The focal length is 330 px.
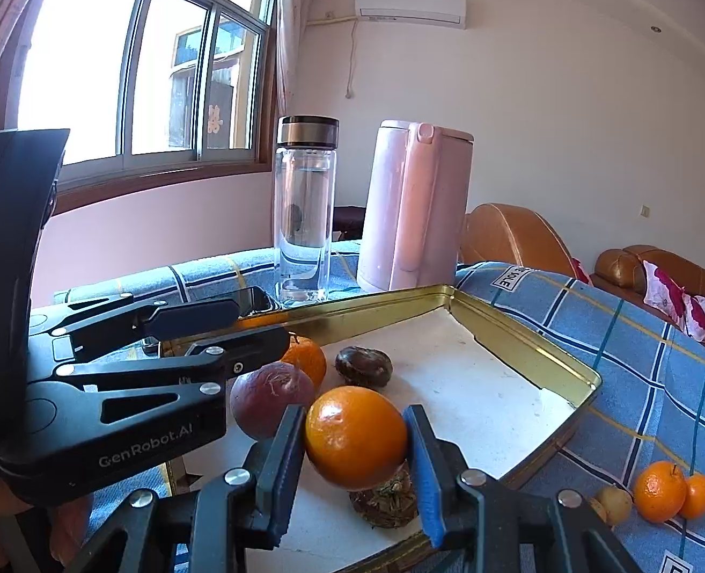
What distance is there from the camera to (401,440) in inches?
3.67

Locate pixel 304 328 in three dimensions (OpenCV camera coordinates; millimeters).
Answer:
(-40, 35, 274)

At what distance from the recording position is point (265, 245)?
2.28 meters

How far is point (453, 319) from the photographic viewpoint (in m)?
0.34

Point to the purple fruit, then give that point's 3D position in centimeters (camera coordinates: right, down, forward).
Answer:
[268,400], at (-4.5, 6.0, 16.4)

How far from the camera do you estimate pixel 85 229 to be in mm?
869

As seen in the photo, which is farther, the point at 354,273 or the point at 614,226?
the point at 614,226

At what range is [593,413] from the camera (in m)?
0.23

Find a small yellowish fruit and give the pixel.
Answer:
(614, 505)

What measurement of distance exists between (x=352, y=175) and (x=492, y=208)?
127.2 centimetres

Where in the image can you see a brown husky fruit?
[383, 499]

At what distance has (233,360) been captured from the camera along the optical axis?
12.7 centimetres

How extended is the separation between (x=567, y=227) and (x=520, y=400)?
2.51m

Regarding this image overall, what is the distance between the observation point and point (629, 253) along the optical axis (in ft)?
6.23

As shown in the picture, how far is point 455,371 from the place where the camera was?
0.27 metres

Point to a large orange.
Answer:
(357, 437)

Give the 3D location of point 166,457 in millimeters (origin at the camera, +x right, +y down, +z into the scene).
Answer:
(-56, 49, 78)

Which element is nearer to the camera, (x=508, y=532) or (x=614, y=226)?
(x=508, y=532)

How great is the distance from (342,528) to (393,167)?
35.9 centimetres

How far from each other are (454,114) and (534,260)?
151.9 cm

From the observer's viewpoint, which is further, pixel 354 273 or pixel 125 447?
pixel 354 273

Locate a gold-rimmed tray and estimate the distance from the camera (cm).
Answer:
[527,347], 26.3 cm
